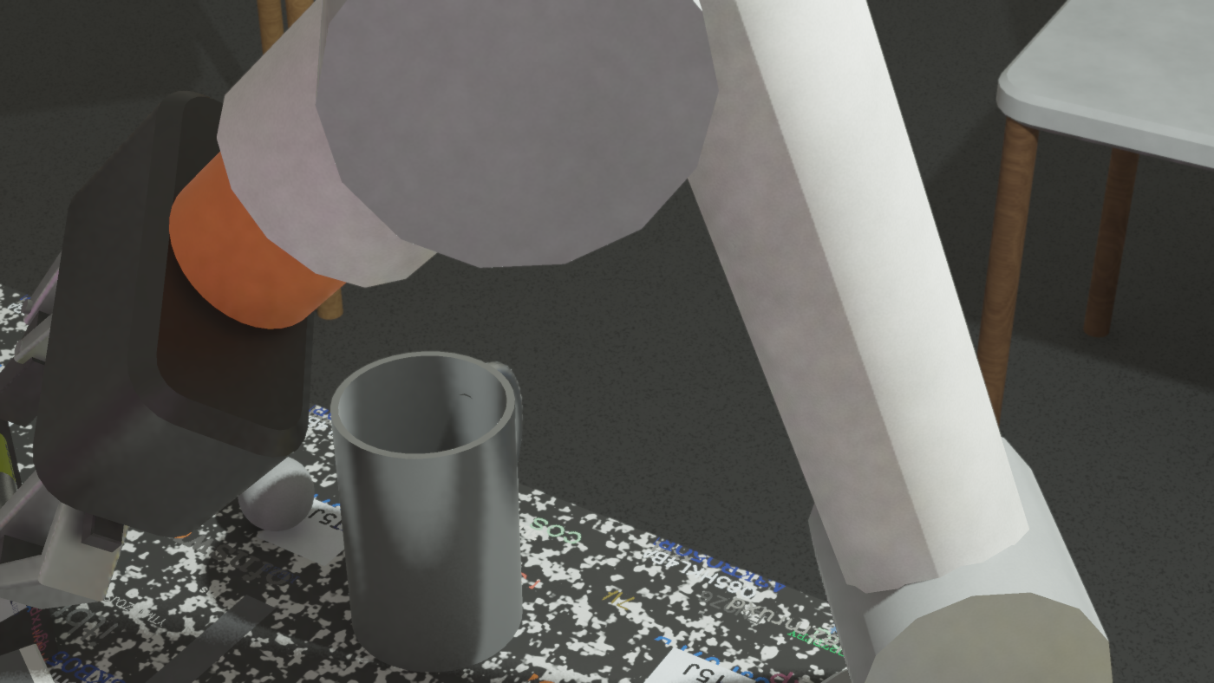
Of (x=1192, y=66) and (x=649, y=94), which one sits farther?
(x=1192, y=66)

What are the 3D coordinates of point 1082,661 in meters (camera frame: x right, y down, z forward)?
(0.147, 0.099, 0.597)

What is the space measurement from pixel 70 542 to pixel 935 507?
0.247 meters

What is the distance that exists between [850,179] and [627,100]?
137 mm

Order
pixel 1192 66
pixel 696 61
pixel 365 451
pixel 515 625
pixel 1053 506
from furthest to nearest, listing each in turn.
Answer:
pixel 1053 506, pixel 1192 66, pixel 515 625, pixel 365 451, pixel 696 61

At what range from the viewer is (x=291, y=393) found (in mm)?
478

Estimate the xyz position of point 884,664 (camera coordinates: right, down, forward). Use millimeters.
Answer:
(84, 98, 590)

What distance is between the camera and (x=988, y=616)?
1.913ft

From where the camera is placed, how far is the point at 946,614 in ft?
1.906

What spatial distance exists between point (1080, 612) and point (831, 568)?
87 millimetres

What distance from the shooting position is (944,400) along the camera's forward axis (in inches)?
21.99

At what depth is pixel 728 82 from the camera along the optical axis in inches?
19.36

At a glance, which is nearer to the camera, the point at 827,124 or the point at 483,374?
the point at 827,124

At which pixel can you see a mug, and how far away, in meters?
(430, 507), 0.714 meters

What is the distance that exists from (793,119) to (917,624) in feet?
0.563

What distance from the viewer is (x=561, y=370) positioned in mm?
2052

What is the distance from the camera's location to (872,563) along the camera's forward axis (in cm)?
59.4

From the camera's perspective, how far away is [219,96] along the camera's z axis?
2.588m
